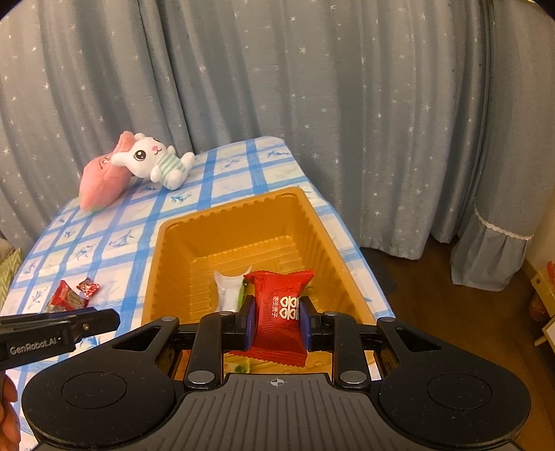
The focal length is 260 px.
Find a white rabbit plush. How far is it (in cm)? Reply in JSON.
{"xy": [149, 159], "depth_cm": 52.3}
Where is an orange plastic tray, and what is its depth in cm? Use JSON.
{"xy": [274, 230], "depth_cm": 39.2}
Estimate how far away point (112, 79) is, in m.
0.623
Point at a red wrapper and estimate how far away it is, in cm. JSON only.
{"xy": [278, 342], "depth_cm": 13.0}
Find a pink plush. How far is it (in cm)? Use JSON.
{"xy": [104, 180], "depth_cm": 54.0}
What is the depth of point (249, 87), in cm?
72.2
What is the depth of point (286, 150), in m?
0.646
